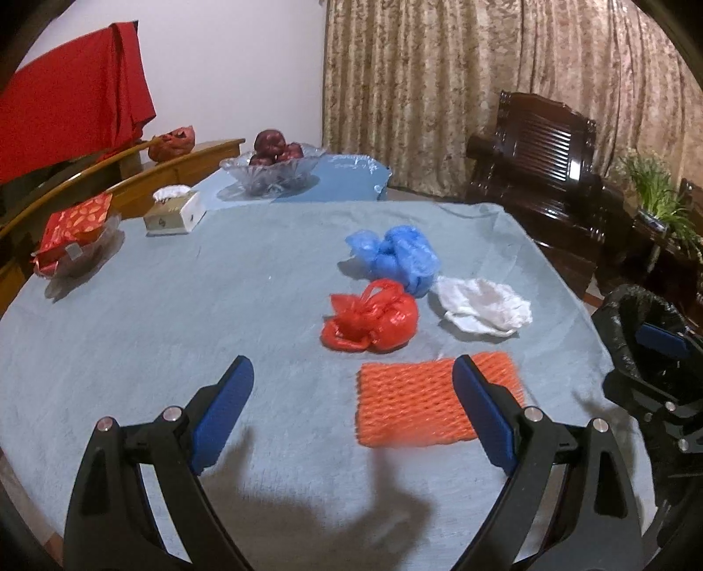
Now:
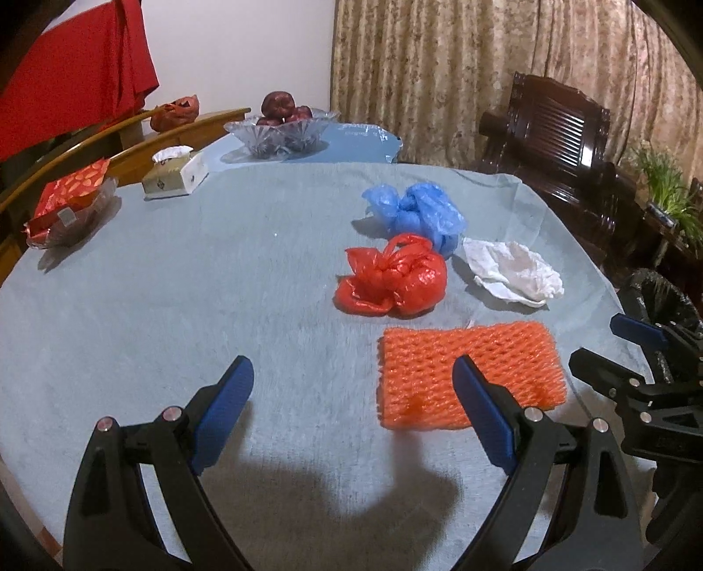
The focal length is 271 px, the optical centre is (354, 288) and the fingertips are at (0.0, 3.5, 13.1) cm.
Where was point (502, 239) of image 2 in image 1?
[476, 273]
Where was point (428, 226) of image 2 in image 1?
[403, 269]
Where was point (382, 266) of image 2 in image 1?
[359, 310]
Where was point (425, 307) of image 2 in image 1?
[398, 343]
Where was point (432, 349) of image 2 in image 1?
[402, 380]
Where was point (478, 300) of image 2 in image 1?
[449, 334]
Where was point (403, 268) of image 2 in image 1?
[377, 312]
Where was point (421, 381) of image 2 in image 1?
[391, 407]
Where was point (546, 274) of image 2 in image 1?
[514, 306]
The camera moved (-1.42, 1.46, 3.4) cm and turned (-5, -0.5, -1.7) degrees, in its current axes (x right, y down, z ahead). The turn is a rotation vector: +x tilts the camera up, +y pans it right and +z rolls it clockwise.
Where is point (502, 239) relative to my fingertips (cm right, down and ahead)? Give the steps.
Same point in image 1: (476, 273)
Lens distortion: too large to triangulate
Depth ≈ 29.3 cm
Right of the camera ≈ 18.3 cm
Down from the camera ≈ -6.0 cm
From the fingertips = (right, down, depth) - fingertips = (18.3, -6.0, 29.3) - (0.0, 3.5, 13.1) = (18.3, -9.5, 16.2) cm
Would the fingertips close on that exact spot? no
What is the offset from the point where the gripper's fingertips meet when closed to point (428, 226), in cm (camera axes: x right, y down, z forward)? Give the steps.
Same point in image 1: (403, 269)
Lens distortion: too large to triangulate
Depth ≈ 23.9 cm
Right of the camera ≈ 6.9 cm
Down from the camera ≈ -5.7 cm
From the fingertips = (right, down, depth) - fingertips = (6.9, -5.7, 23.9) - (0.0, 3.5, 13.1) = (6.9, -9.2, 10.8) cm
Would the fingertips close on that exact spot? no
